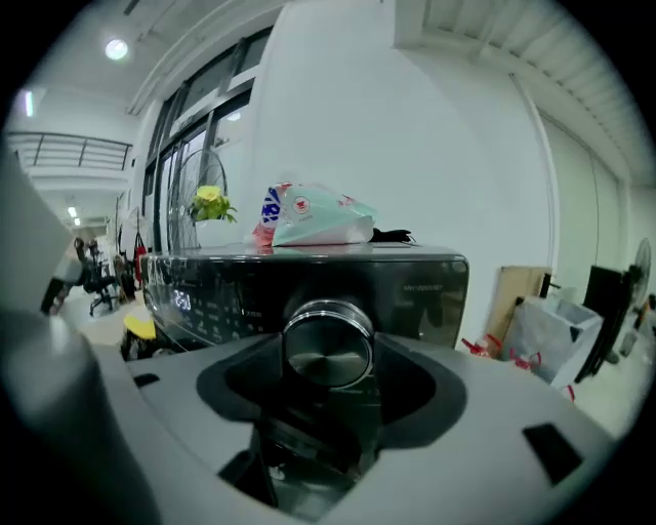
Which one is closer to the lens, the silver dial or the spot at pixel [275, 170], in this image? Reply in plain English.
The nearer to the camera, of the silver dial and the spot at pixel [275, 170], is the silver dial.
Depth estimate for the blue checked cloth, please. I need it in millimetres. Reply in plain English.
This photo doesn't show any blue checked cloth.
